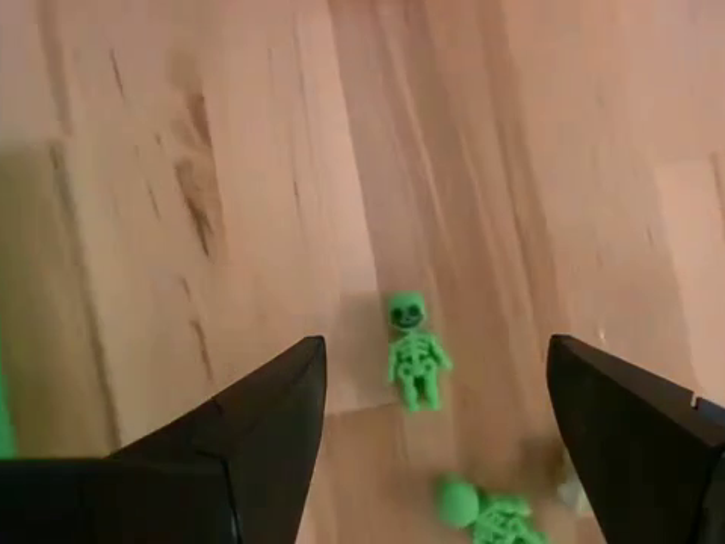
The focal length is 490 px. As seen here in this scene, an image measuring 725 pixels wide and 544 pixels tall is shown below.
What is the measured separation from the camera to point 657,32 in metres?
0.142

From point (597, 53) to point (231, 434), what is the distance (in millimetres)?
148

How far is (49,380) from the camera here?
159 mm

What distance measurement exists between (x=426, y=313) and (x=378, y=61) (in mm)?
80

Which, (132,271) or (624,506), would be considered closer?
(624,506)

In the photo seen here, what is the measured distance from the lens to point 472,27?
0.490 ft

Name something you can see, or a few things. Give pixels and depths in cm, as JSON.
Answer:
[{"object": "green skeleton", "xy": [417, 351], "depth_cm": 13.8}, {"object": "wooden table", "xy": [147, 197], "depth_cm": 15.9}]

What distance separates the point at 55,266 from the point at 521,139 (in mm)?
151

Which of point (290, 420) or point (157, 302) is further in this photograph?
point (157, 302)

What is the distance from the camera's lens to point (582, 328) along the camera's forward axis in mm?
140

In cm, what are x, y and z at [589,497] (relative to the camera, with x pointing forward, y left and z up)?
(8.5, -4.1, -4.1)

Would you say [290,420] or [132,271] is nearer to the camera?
[290,420]

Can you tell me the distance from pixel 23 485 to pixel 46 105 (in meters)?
0.165

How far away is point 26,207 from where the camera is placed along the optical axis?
16.3 cm

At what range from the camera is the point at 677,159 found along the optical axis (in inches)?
5.49

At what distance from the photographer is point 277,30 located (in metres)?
0.157

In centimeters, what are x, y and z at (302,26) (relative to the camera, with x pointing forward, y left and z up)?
(15.6, 1.9, 7.8)

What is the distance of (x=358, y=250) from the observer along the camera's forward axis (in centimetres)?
15.0
